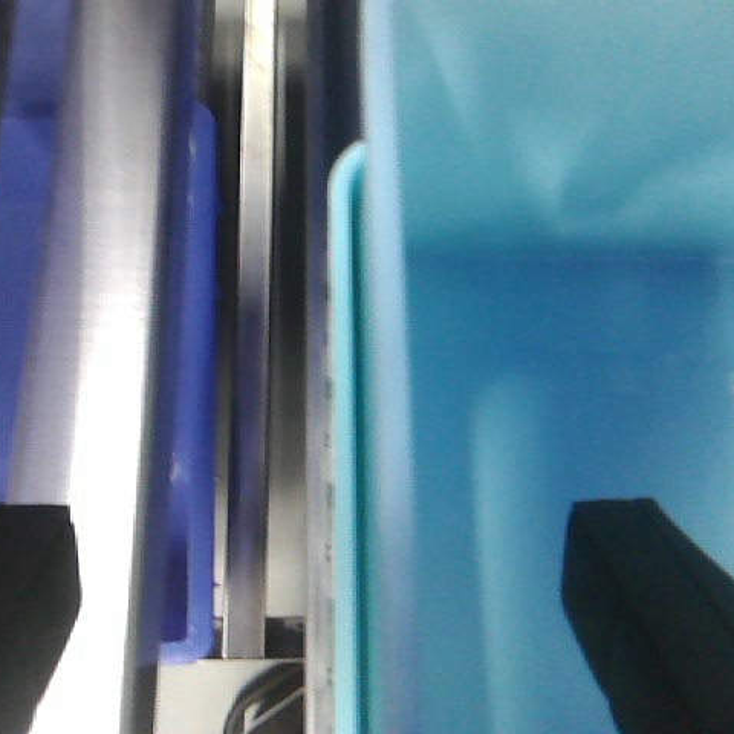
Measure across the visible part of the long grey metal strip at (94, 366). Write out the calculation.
Physical span: about 3.6 cm
Edge pixels: (27, 364), (151, 368)
Span in pixels = sqrt((151 - 27)^2 + (368 - 364)^2) = 124 px
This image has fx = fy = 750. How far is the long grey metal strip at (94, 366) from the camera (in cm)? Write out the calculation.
Depth = focal length * physical span / span in pixels = 750 * 3.6 / 124 = 21.8 cm
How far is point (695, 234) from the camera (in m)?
0.227
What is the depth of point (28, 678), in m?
0.100
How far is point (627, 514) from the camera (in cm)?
10.3
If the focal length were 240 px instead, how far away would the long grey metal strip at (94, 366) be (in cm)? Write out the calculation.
Depth = focal length * physical span / span in pixels = 240 * 3.6 / 124 = 7.0 cm
